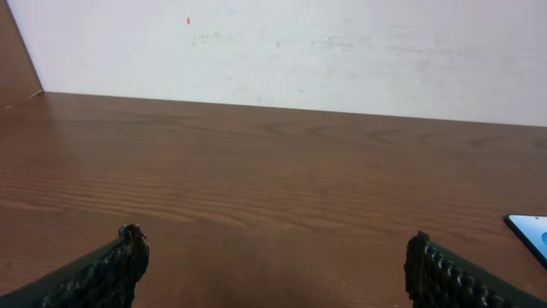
| the phone approach depth from the fingertips | 7.4 inches |
| the phone left-right relation to gripper | right |
